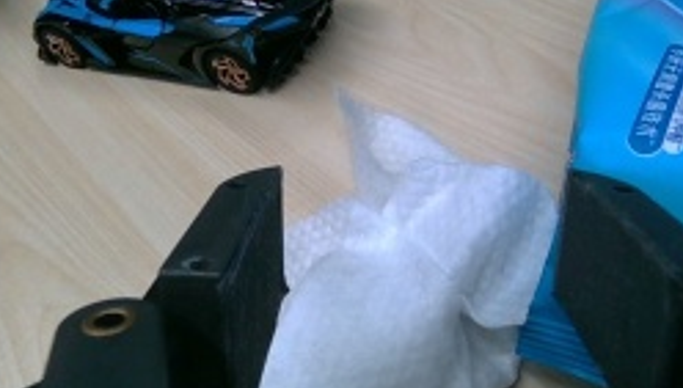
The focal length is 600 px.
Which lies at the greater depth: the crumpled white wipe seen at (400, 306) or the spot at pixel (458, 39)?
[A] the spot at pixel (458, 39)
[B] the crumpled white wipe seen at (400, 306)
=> A
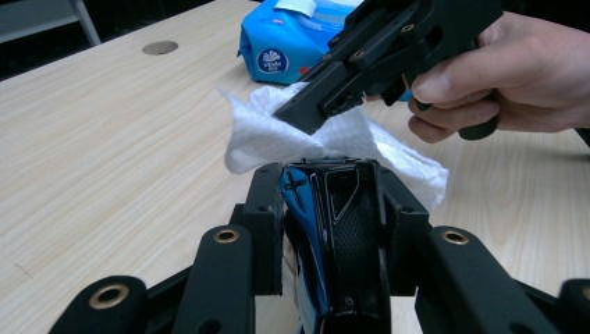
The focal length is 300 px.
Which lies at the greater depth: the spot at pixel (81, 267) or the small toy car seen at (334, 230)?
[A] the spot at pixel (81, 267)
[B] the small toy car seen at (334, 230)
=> A
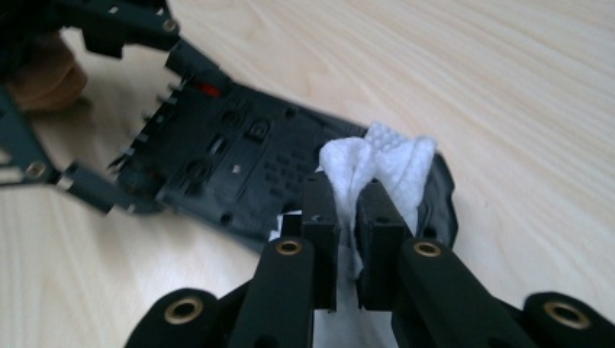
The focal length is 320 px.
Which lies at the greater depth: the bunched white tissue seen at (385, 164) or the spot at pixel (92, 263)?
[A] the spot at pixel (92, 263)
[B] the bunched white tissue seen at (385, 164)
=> A
